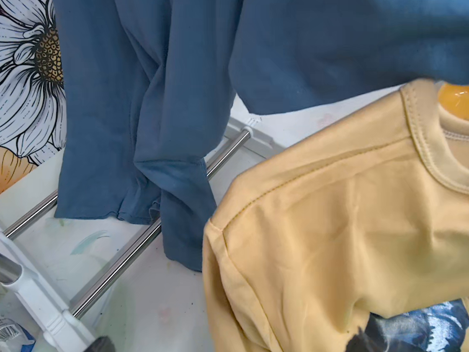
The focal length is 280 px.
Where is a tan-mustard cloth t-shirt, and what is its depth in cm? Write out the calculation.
Location: (361, 226)
Edge pixels: (361, 109), (462, 297)
Span in the image = √((462 - 361)² + (297 - 109)²) = 213 px
Actual span ≈ 12.9 cm
Distance from the camera = focal length · actual span / span in the image = 280 · 12.9 / 213 = 17.0 cm
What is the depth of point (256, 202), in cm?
16.9
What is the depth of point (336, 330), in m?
0.18
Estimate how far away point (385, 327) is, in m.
0.22
